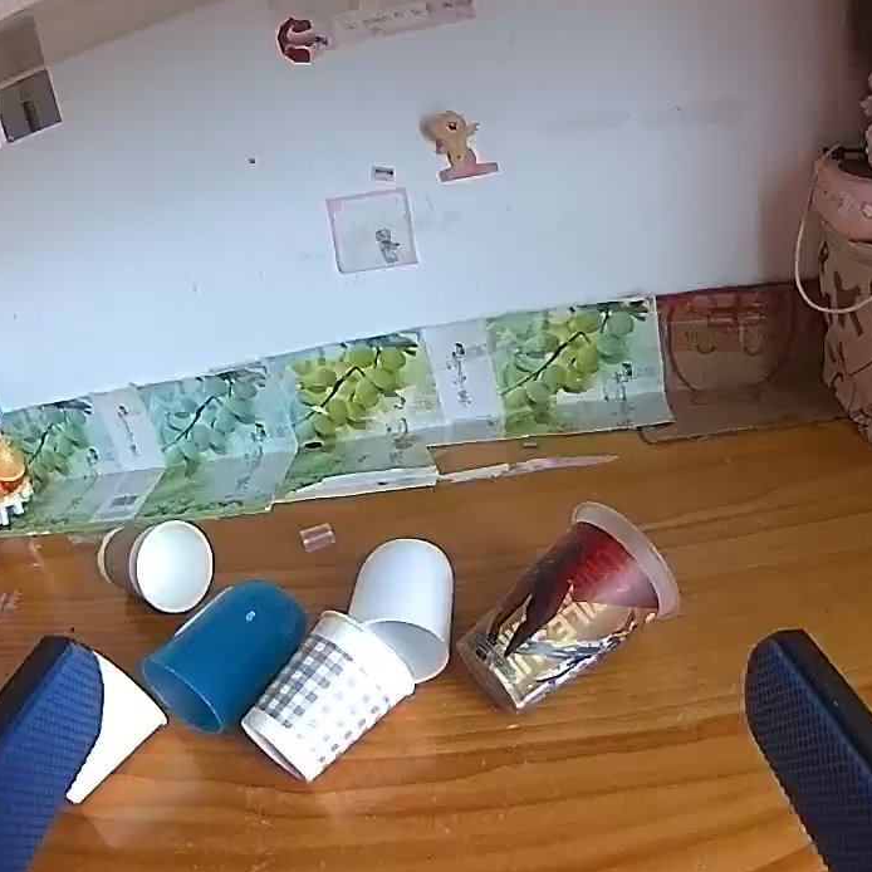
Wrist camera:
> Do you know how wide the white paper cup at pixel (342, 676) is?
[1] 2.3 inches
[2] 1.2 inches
1
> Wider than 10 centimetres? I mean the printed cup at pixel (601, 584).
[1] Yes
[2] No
2
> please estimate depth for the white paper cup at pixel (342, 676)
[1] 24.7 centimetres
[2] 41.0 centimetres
2
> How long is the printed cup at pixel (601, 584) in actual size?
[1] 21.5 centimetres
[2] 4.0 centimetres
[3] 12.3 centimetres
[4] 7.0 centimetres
3
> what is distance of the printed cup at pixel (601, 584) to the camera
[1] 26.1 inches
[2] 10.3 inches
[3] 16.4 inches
3
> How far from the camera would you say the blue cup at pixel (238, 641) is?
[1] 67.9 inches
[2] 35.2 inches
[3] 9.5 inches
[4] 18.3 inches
4
